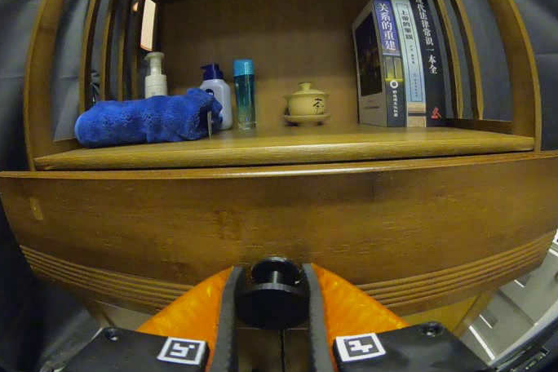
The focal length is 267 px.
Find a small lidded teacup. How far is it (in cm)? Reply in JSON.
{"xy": [306, 102], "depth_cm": 45.6}
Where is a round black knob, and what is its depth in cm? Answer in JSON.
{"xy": [273, 292], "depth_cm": 11.0}
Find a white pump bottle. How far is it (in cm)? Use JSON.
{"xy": [157, 75], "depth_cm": 46.9}
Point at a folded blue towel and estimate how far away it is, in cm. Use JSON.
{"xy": [147, 119], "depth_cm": 27.5}
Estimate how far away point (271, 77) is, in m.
0.538
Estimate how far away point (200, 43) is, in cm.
53.3
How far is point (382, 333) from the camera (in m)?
0.065
